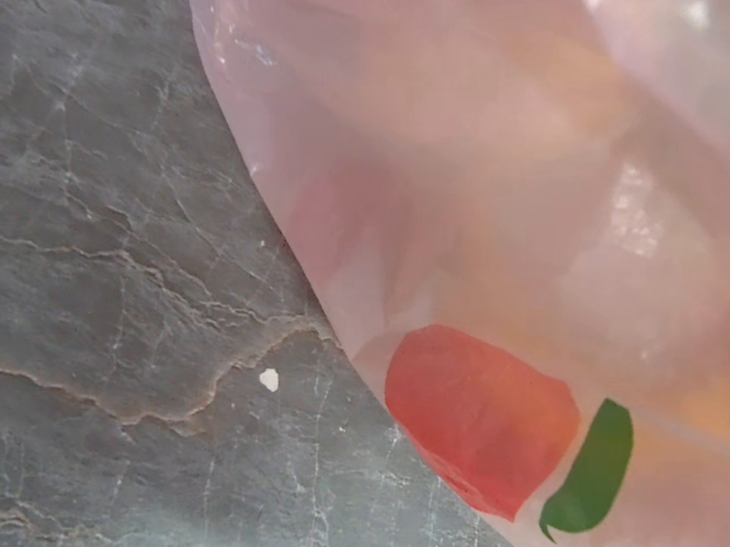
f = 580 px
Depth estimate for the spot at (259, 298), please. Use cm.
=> I'd say 17.7 centimetres.
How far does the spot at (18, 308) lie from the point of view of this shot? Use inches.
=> About 6.1 inches.
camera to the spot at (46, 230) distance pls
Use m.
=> It's 0.159 metres away.
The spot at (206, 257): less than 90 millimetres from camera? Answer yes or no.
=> No
